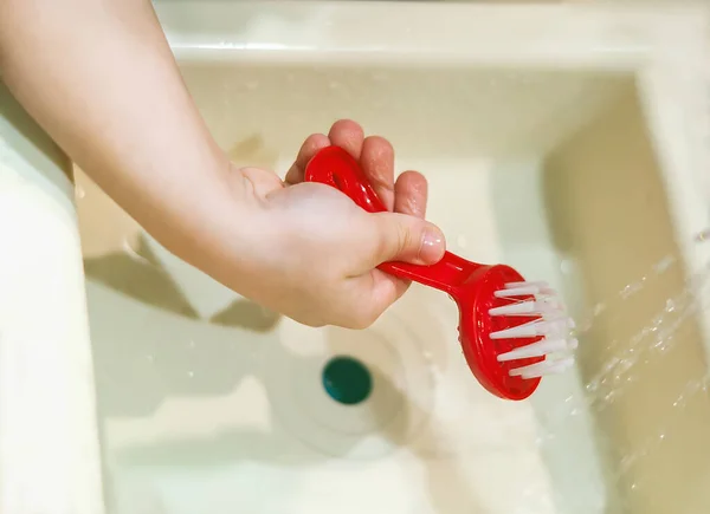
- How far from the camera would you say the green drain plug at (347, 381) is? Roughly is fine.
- 66cm
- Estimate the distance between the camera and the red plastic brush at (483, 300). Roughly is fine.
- 57cm
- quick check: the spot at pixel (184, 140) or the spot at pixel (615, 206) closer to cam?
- The spot at pixel (184, 140)
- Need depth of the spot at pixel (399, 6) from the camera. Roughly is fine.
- 62cm
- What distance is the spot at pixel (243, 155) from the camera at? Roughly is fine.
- 68cm
